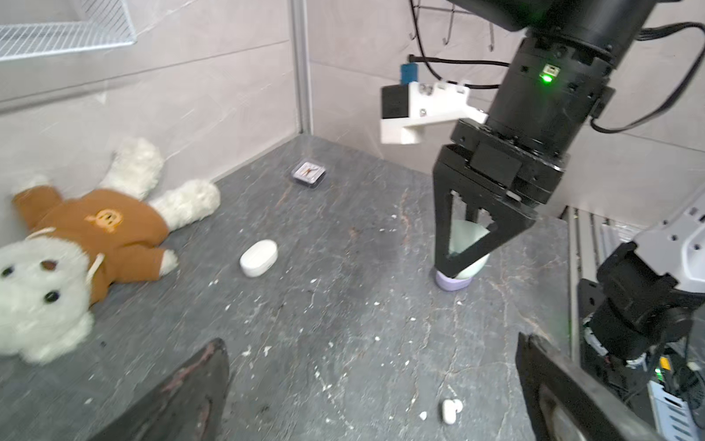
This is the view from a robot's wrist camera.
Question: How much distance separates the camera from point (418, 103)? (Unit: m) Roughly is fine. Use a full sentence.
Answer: The distance from the camera to point (418, 103) comes out to 0.22 metres.

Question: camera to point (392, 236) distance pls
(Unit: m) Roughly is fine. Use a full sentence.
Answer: From the viewpoint of this photo, point (392, 236) is 0.56 metres away.

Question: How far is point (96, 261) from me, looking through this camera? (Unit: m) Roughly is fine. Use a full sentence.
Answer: From the viewpoint of this photo, point (96, 261) is 0.42 metres away.

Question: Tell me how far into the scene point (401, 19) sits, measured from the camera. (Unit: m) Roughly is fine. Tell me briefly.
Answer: Point (401, 19) has a depth from the camera of 0.60 metres.

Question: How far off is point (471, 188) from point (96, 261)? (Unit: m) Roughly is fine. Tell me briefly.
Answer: Going straight from point (96, 261) to point (471, 188) covers 0.48 metres.

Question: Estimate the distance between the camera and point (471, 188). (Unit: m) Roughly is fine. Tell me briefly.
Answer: Point (471, 188) sits 0.17 metres from the camera.

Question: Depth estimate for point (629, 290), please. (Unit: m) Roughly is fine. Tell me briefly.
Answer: Point (629, 290) lies at roughly 0.32 metres from the camera.

